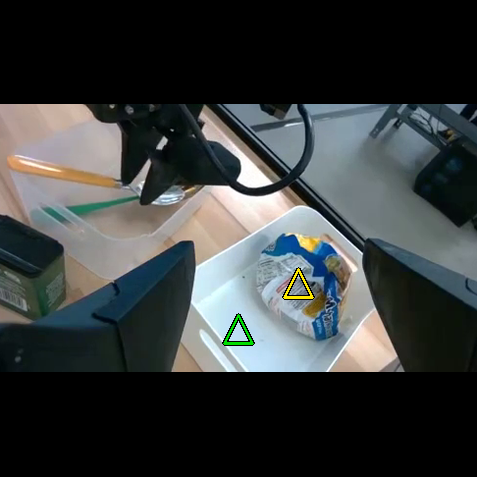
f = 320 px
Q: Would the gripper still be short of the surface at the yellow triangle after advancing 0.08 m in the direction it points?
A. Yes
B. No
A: A.
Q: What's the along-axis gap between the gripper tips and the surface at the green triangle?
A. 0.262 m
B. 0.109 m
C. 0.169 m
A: C.
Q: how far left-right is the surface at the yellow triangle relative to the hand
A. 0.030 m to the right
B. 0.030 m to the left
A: A.
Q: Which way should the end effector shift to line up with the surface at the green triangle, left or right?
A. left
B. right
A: A.
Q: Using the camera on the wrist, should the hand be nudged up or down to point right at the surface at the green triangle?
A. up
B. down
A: B.
